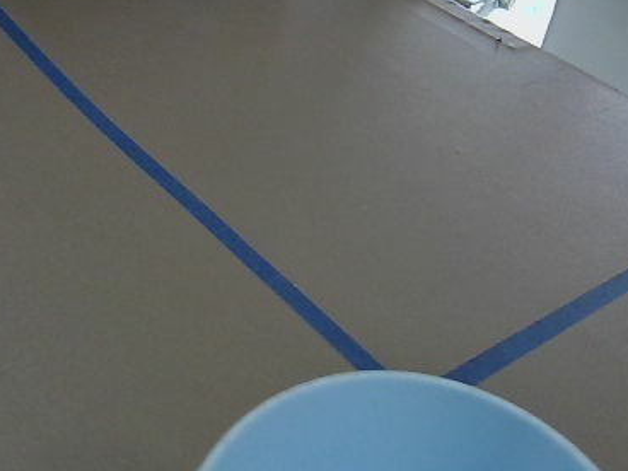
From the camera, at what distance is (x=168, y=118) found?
411mm

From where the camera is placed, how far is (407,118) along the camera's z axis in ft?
1.57

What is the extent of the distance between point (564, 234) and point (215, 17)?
0.28 m

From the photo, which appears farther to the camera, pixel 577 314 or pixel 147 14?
pixel 147 14

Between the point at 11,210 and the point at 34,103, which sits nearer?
the point at 11,210

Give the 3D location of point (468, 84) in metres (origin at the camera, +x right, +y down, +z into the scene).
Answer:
(0.106, -0.104, 0.546)

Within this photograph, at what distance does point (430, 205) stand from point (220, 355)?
163 mm

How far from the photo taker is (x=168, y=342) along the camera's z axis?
278mm

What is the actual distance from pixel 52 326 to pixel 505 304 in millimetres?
189

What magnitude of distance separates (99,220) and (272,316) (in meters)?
0.09

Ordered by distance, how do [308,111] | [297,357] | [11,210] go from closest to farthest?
1. [297,357]
2. [11,210]
3. [308,111]

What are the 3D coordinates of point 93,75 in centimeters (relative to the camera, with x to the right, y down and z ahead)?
(-11.9, -8.6, 42.8)

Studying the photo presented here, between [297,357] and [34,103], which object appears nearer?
[297,357]

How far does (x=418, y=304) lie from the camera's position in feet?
1.08

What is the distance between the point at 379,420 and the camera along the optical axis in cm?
16.3

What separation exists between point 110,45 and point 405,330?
263 mm

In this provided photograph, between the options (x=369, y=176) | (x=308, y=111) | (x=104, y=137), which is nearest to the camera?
(x=104, y=137)

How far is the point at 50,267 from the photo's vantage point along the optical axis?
29.7cm

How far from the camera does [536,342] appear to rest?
1.077 ft

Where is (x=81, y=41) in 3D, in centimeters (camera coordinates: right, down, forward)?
(-13.5, -11.2, 46.0)

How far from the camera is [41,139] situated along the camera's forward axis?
36.7 cm

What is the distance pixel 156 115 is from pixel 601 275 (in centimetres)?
23.7

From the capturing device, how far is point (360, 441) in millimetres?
163
